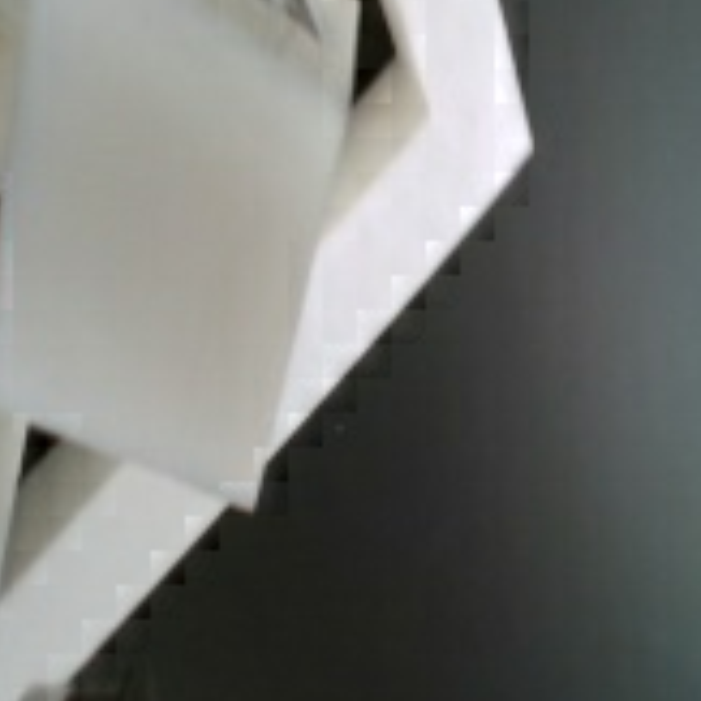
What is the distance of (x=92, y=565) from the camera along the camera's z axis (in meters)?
0.166

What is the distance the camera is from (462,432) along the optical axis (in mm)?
217

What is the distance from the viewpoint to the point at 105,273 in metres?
0.086

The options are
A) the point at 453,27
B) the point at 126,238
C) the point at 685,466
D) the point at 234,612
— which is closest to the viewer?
the point at 126,238

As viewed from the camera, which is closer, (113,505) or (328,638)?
(113,505)

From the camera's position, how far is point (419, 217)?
0.161 metres

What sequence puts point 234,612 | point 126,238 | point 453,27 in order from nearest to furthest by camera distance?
point 126,238
point 453,27
point 234,612

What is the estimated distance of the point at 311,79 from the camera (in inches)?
3.36

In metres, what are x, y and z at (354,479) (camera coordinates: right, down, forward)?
(0.001, 0.023, 0.213)

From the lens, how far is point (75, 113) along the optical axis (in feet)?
0.263

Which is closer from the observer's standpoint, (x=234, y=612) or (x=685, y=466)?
(x=234, y=612)

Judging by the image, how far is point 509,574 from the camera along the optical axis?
0.238 metres

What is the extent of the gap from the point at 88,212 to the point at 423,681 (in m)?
0.185

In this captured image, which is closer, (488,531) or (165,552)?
(165,552)

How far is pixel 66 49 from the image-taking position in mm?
78

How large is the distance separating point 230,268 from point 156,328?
1.0 centimetres

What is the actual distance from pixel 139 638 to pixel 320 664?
58 millimetres

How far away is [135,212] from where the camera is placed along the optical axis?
0.277ft

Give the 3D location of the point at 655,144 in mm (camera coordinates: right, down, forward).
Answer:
(94, -36, 204)

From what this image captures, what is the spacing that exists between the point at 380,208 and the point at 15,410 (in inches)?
3.49

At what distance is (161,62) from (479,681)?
201 millimetres

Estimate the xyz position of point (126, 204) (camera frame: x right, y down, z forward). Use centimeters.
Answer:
(-2.7, -1.0, 8.4)
